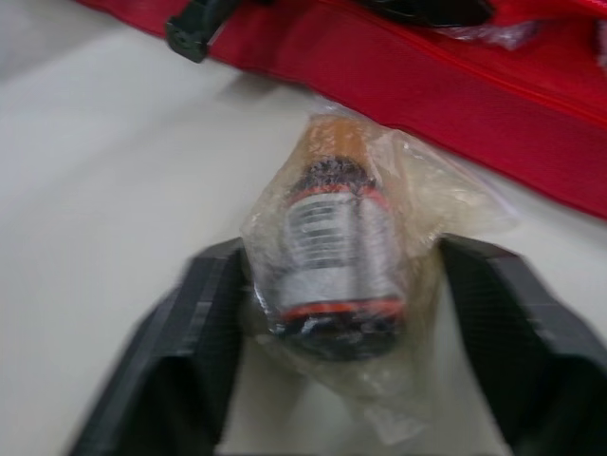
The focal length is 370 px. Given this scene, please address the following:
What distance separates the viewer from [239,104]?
0.448 feet

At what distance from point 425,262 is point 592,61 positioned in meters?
0.093

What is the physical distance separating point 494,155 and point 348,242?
2.75 inches

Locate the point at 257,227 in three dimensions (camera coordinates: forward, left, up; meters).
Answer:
(0.088, 0.012, 0.000)

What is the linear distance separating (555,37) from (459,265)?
0.314ft

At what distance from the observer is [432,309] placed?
0.090m

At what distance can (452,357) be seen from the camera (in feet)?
0.272

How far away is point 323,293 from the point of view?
0.237ft

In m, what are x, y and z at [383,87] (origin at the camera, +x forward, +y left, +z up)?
(0.130, -0.028, 0.050)

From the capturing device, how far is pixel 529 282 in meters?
0.069

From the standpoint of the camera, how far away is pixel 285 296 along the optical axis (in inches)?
2.98

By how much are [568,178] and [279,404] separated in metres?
0.106

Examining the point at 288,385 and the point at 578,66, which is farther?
the point at 578,66

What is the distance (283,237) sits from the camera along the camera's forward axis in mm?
83

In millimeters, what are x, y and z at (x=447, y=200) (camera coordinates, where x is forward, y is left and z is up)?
(109, -42, 8)

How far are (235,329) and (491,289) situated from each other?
5.4 centimetres

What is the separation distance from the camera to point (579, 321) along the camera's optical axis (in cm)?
6.3

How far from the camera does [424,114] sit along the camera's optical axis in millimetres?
125

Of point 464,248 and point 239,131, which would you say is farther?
point 239,131

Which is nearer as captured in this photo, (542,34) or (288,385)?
(288,385)
